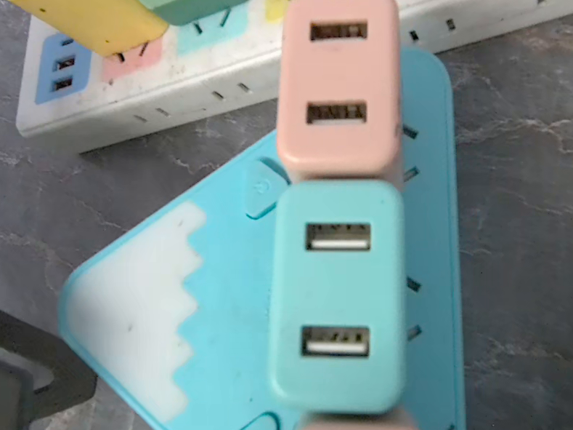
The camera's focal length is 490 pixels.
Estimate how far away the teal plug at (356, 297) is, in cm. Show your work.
Physical size ≈ 2.5 cm
Endpoints: (270, 297), (404, 297)
Apparent size = 404 - 270 = 134 px
Depth = focal length × physical size / apparent size = 490 × 2.5 / 134 = 9.1 cm
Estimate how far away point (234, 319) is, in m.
0.136
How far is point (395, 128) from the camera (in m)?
0.099
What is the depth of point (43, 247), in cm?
24.6
